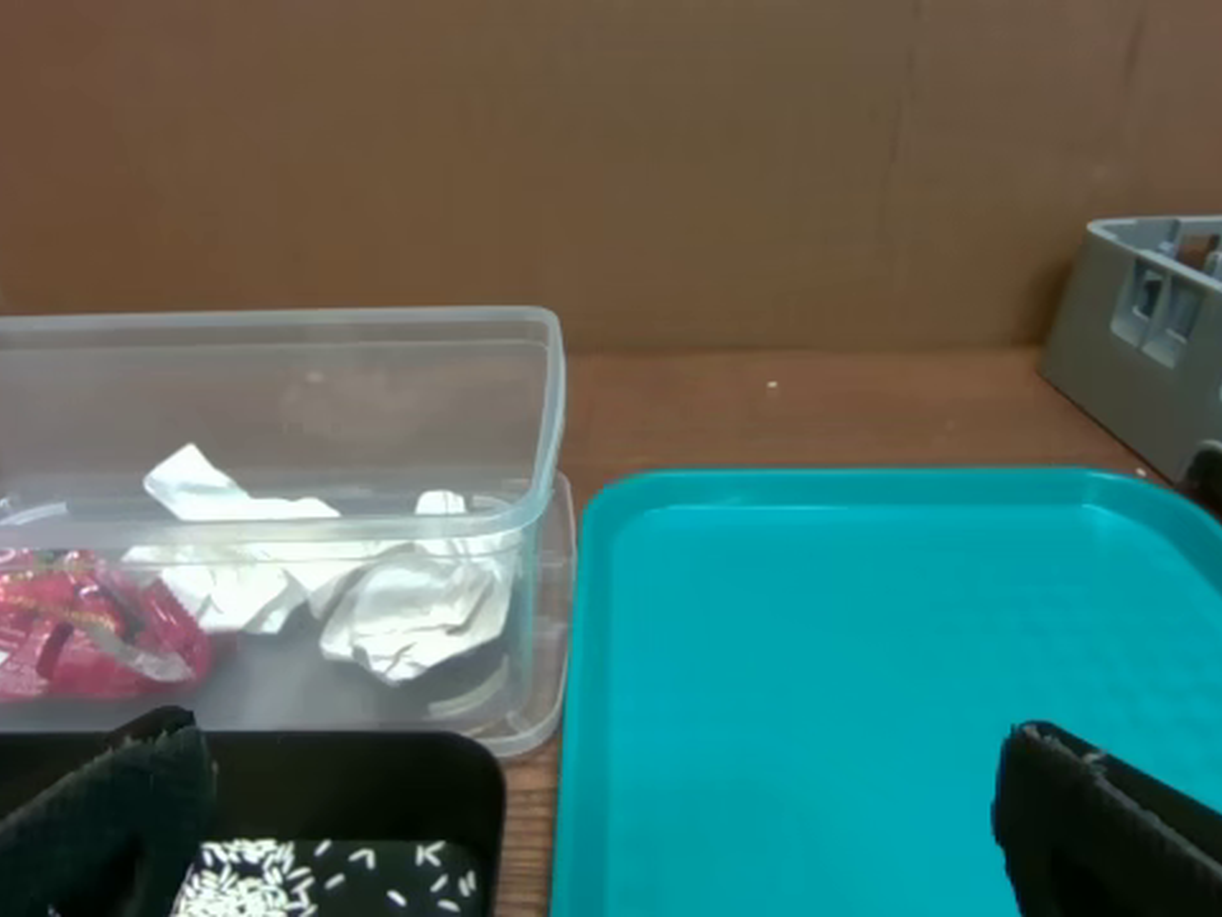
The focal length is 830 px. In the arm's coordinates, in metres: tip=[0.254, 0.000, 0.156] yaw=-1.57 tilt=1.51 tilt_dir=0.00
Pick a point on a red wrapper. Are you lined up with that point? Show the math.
Red wrapper: at (24, 625)
Where the gripper would land if it went straight down: below the image
Gap right in the image ~ -0.196 m
Gap up in the image ~ 0.146 m
Image right, in the arm's axes = (cos(yaw), sin(yaw)) = (cos(-1.57), sin(-1.57)) = (0.001, -1.000)
Image up, in the arm's axes = (-sin(yaw), cos(yaw)) = (1.000, 0.001)
Move = gap right * image right + gap up * image up = -0.196 * (0.001, -1.000) + 0.146 * (1.000, 0.001) = (0.146, 0.196) m
Target = tip + move = (0.254, 0.000) + (0.146, 0.196) = (0.400, 0.196) m
Distance to move = sqrt(0.146**2 + 0.196**2) = 0.244 m
Lined up (within 0.02 m)? 0.244 >= 0.02, so no
